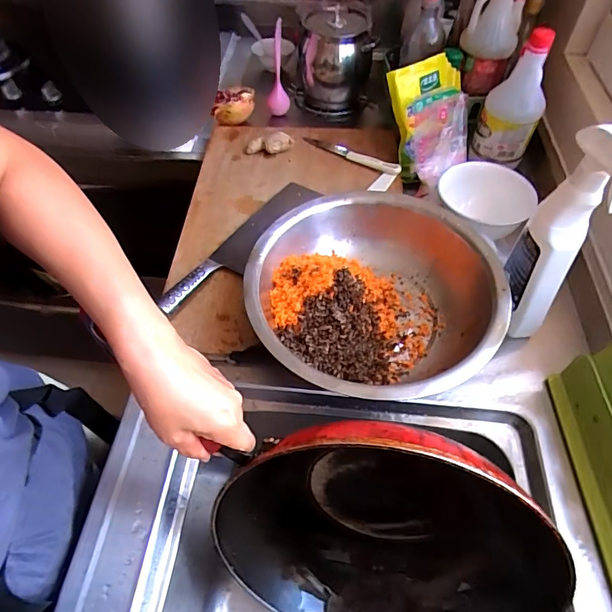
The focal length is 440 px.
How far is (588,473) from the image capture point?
1.682ft

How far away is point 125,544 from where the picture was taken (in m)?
0.447

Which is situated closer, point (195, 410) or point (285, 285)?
point (195, 410)

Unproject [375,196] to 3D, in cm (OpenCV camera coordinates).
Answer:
(9.4, -15.0, 60.6)

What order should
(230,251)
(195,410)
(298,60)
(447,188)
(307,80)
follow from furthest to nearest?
(298,60) > (307,80) > (447,188) > (230,251) > (195,410)

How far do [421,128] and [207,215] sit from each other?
37.1 cm

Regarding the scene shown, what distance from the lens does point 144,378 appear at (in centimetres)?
32.6

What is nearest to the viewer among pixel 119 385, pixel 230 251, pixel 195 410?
pixel 195 410

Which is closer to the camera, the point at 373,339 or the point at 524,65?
the point at 373,339

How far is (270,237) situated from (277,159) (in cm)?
27.9

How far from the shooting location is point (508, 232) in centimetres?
63.2

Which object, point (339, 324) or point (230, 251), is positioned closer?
point (339, 324)

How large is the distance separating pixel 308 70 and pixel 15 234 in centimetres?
68.0

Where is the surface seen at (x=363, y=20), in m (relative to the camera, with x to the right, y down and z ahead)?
(0.103, -0.516, 0.801)

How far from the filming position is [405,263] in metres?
0.617

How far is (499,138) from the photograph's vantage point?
719 millimetres

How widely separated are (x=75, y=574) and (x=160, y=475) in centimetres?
11.8

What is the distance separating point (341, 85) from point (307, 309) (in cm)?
55.2

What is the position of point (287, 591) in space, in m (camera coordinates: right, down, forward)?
(-0.021, 0.332, 0.513)

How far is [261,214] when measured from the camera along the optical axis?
0.697 metres

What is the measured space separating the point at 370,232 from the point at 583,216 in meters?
0.250

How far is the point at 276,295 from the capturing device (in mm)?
559

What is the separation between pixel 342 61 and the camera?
2.704 ft
